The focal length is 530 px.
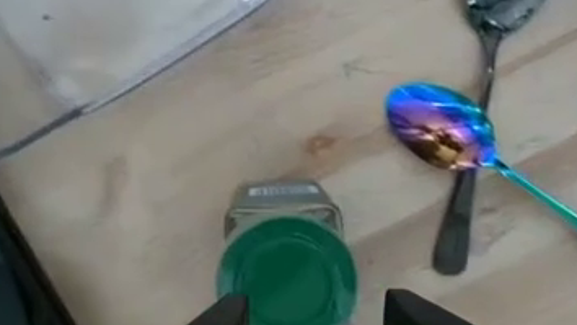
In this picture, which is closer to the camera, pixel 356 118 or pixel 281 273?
pixel 281 273

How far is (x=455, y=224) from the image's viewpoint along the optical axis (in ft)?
0.884

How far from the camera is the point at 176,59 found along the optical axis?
26.3 centimetres

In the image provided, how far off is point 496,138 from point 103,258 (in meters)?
0.210

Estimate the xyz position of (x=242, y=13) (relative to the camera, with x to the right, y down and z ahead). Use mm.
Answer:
(-23, -71, 261)

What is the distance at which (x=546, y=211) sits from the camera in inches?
10.69

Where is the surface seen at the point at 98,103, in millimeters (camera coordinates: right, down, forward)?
(-95, -29, 265)

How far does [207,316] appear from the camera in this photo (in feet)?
0.293

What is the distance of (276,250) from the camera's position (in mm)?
163

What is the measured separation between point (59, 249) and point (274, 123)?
0.132 meters

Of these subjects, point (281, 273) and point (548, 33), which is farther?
point (548, 33)

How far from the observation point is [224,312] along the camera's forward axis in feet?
0.298

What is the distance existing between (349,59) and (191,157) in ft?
0.301

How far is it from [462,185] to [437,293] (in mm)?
58

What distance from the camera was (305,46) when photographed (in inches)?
10.37

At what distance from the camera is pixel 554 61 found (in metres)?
0.265

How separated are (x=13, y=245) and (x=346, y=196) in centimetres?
17.1

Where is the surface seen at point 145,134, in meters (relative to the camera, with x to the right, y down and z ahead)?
(-0.072, -0.014, 0.267)

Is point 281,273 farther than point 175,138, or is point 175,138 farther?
point 175,138

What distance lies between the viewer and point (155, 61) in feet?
0.864

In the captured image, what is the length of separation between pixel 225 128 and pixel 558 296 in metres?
0.193
